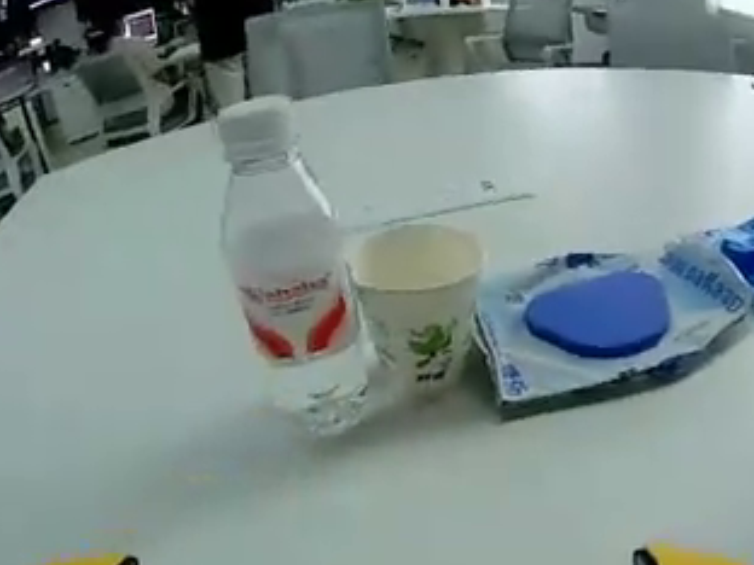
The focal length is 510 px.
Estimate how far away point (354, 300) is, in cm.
24.0
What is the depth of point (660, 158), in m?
0.553
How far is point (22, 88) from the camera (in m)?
2.381
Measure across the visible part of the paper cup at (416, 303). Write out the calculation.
Real span ≈ 9.1 cm
Opposite edges: (416, 225), (416, 387)
Span in pixels = 387 - 225 = 162 px
